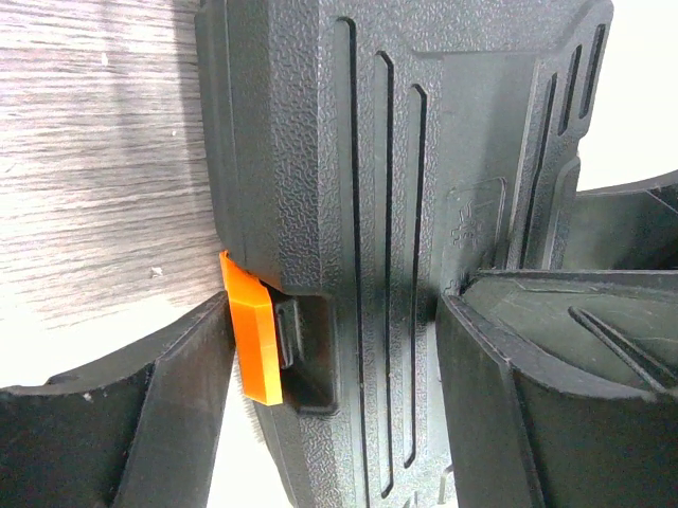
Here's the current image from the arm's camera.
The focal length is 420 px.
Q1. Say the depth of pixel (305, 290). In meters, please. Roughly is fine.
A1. Approximately 0.11 meters.

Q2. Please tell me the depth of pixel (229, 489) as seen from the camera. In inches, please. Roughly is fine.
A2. Estimated at 8 inches.

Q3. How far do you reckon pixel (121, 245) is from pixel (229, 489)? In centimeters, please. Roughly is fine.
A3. That's roughly 14 centimeters.

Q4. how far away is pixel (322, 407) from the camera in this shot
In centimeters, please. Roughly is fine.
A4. 13 centimeters or so.

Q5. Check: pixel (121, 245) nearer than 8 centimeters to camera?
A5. No

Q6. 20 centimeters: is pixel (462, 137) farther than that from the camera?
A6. No

